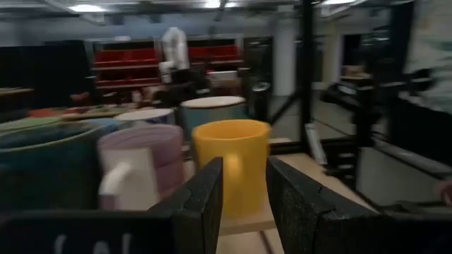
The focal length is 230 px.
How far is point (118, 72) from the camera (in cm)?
377.9
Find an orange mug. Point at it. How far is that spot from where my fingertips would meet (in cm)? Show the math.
Where the fingertips would meet: pixel (248, 169), depth ≈ 11.0 cm
Orange mug: pixel (233, 169), depth ≈ 21.7 cm
Ahead = object depth - fingertip depth = 21.7 - 11.0 = 10.7 cm
Right of the fingertips ≈ -0.5 cm
Down from the fingertips ≈ 1.9 cm
Distance = √(ahead² + right² + down²) = √(10.7² + (-0.5)² + 1.9²) = 10.9 cm
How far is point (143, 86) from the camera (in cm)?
335.7
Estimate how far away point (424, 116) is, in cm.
200.9
